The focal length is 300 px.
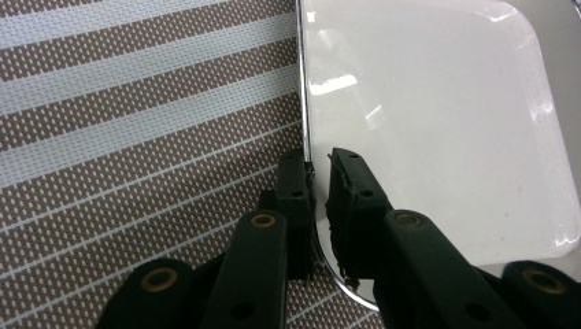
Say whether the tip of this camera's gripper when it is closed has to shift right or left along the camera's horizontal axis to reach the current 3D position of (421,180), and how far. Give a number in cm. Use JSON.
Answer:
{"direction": "right", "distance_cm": 4.2}

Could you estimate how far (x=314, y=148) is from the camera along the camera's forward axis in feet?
0.349

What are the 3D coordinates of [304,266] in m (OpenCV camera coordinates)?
(0.004, 0.026, 0.075)

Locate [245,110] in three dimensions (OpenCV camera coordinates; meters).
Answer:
(-0.016, -0.020, 0.111)

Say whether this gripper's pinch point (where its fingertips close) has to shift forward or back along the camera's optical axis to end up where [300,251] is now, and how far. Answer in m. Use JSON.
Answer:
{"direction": "back", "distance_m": 0.039}

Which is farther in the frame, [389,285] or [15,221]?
[15,221]

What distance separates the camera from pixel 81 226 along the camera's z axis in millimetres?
89

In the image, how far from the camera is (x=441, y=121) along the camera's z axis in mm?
127

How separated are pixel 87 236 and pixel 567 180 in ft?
0.651

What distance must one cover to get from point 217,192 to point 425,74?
0.101 m

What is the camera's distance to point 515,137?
13.8 cm

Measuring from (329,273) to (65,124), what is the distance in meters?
0.096

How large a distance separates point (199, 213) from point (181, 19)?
0.243 ft

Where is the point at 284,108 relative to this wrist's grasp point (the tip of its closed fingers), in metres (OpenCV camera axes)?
(-0.013, -0.028, 0.003)

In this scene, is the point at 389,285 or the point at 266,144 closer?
the point at 389,285

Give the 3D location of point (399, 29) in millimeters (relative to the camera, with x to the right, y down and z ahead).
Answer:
(48, -59, 128)

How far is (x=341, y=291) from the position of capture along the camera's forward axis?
0.092m

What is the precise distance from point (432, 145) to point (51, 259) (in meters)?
0.138

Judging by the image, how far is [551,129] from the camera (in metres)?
0.144

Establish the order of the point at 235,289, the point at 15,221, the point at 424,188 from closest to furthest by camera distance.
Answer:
the point at 235,289
the point at 15,221
the point at 424,188

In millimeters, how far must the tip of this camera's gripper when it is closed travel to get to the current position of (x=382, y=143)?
30

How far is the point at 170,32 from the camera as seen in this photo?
11.1 cm

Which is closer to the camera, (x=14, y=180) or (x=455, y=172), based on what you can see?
(x=14, y=180)

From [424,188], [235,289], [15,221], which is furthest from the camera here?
[424,188]

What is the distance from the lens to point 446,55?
13.6 cm

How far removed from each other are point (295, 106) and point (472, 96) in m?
0.084

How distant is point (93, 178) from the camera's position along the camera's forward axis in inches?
3.64
